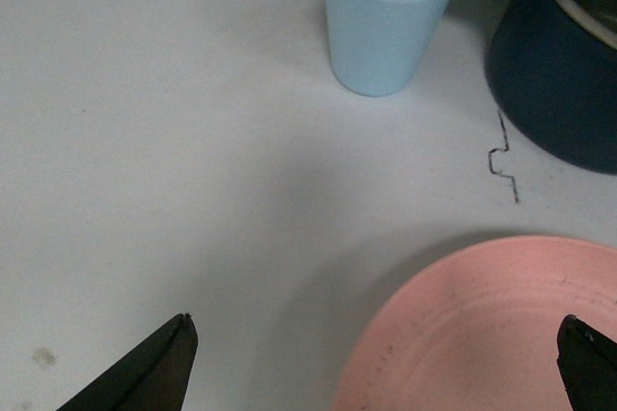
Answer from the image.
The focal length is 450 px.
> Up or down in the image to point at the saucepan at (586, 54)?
Up.
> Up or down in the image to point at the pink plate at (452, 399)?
Down.
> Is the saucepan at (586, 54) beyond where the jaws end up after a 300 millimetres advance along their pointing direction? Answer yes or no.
No.
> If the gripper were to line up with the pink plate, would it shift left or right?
Right.
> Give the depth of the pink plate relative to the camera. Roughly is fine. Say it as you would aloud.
Two hundred eighteen millimetres.
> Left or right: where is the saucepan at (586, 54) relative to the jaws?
Right.
